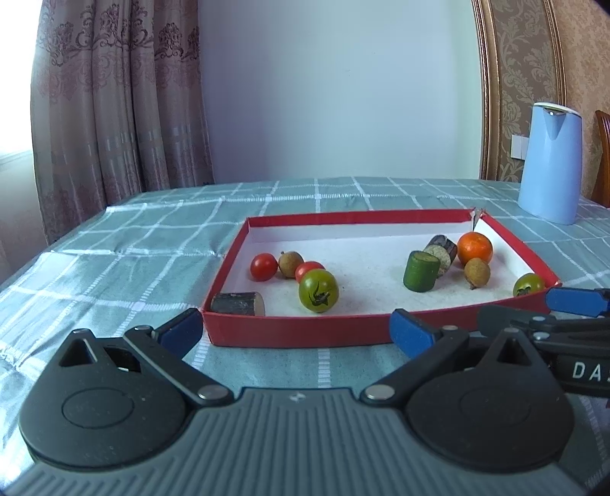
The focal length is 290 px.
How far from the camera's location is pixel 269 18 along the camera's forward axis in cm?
96.9

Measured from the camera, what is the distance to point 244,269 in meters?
0.30

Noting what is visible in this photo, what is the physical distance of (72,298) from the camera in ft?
0.83

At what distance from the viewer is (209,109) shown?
4.039ft

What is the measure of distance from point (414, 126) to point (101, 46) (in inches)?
47.27

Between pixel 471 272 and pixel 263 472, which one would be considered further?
pixel 471 272

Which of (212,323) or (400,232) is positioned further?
(400,232)

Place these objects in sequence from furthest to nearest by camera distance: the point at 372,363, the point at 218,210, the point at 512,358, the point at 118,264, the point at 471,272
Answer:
1. the point at 218,210
2. the point at 118,264
3. the point at 471,272
4. the point at 372,363
5. the point at 512,358

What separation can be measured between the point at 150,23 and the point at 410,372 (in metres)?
1.25

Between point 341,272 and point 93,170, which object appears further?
point 93,170

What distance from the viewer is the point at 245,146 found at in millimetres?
1273

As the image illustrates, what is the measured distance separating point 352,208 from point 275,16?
107.2cm

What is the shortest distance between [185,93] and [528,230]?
136.3cm

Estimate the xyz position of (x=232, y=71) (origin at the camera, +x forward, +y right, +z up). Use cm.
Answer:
(112.1, -30.0, 78.9)

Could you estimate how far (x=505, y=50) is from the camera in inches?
25.94

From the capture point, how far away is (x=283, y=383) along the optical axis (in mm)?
172

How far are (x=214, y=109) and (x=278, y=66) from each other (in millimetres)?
377

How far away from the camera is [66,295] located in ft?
0.85

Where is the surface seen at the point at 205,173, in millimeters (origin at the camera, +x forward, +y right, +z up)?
(1353, -461, 343)

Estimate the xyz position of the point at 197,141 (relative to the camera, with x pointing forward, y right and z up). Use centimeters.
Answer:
(127.5, -49.1, 49.3)

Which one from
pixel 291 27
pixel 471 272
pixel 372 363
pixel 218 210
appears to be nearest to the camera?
pixel 372 363

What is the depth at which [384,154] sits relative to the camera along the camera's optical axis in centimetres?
111.3

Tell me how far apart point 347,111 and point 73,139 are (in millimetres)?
1044
